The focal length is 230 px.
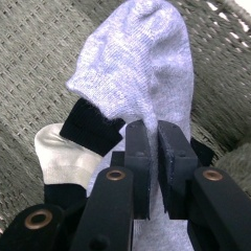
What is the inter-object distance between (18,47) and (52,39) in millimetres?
44

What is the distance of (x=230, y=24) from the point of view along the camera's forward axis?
16.8cm

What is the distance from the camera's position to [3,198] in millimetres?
238

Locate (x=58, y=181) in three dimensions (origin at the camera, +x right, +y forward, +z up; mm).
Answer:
(-67, 232, -57)

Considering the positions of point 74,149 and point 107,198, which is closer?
point 107,198

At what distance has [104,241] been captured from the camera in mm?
49

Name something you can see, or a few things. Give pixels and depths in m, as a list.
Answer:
- pale grey sock [144,67]: 0.095 m

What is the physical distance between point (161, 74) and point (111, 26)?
0.102ft

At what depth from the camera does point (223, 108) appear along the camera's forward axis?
0.261 metres

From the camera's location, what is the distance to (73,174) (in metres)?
0.239

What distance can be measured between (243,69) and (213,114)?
0.076m

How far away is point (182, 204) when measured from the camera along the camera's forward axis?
80mm

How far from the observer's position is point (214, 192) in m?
0.064

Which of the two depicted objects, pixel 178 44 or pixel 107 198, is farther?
pixel 178 44

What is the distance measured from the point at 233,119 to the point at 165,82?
18.1 cm

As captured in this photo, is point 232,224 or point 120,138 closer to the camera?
point 232,224

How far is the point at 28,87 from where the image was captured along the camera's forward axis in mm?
275

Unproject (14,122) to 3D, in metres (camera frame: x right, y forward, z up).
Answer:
(-0.131, 0.271, 0.003)
